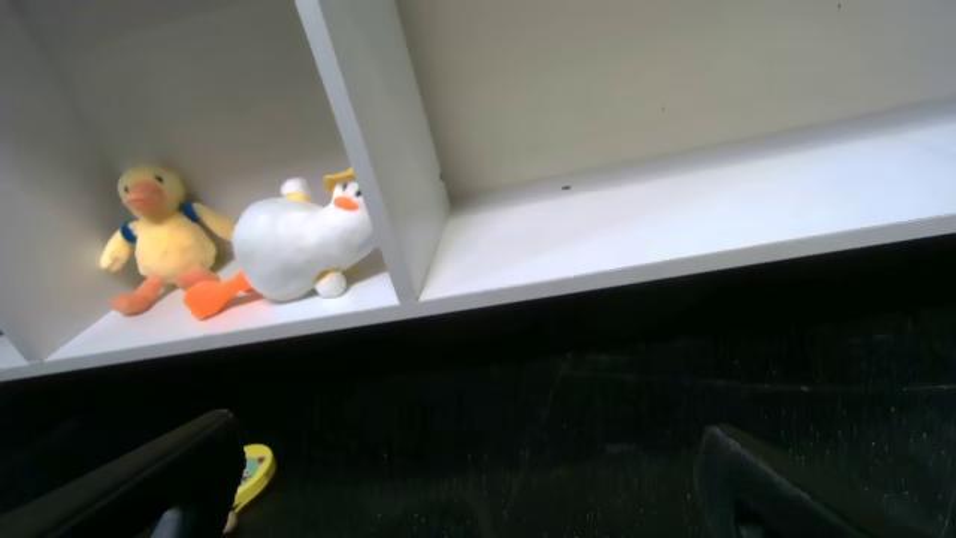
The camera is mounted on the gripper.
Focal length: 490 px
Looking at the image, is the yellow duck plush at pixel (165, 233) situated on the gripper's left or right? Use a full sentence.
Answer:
In this image, the yellow duck plush at pixel (165, 233) sits on the gripper's left.
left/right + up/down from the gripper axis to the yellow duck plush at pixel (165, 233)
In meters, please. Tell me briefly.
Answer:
Move the gripper 0.282 m left and 0.100 m down.
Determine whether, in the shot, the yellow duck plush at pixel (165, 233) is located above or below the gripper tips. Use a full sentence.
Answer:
In the shot, the yellow duck plush at pixel (165, 233) is above the gripper tips.
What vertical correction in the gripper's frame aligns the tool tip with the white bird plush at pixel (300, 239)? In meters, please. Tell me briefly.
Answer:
Shift 0.067 m down.
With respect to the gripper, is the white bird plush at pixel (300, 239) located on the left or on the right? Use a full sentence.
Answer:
With respect to the fingers, the white bird plush at pixel (300, 239) is located on the left.
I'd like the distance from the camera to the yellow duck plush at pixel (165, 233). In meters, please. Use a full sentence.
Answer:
Seen from the camera, the yellow duck plush at pixel (165, 233) lies at a depth of 0.431 m.
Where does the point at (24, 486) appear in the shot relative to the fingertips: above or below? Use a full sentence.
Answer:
The point at (24, 486) appears below the fingertips in the shot.
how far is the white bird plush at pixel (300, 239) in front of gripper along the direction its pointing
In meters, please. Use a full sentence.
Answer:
Along where the gripper points, the separation between its tips and the white bird plush at pixel (300, 239) is 0.235 m.
